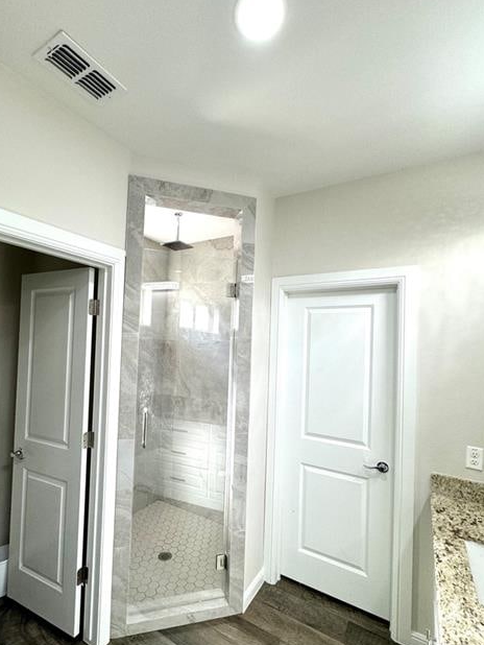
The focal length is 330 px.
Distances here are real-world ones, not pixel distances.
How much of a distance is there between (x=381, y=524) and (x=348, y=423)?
646 mm

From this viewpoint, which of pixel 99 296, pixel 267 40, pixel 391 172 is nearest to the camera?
pixel 267 40

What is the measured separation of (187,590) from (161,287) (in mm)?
1977

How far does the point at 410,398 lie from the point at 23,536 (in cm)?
255

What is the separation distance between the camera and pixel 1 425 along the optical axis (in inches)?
88.5

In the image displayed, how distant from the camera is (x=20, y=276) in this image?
2.42 metres

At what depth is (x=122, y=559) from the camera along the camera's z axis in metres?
1.73

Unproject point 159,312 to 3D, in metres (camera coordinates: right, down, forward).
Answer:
(-0.56, -0.06, 2.16)

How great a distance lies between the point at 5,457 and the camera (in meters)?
2.26

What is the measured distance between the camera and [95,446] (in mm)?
1742

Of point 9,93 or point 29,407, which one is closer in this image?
point 9,93

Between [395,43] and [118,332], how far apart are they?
1709 mm

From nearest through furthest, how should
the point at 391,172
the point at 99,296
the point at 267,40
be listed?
the point at 267,40 → the point at 99,296 → the point at 391,172

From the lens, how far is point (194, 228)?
2.27 m

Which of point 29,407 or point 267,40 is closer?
point 267,40

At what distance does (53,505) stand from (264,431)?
1433 mm

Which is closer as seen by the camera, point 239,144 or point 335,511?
point 239,144

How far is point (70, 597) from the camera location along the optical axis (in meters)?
1.69

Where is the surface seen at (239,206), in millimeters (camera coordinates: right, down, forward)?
(-26, -761, 2210)

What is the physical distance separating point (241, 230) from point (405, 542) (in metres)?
2.15

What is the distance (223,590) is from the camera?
204cm

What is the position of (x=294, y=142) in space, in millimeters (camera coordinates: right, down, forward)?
(279, -974, 1864)

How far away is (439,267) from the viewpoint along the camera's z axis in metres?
1.98
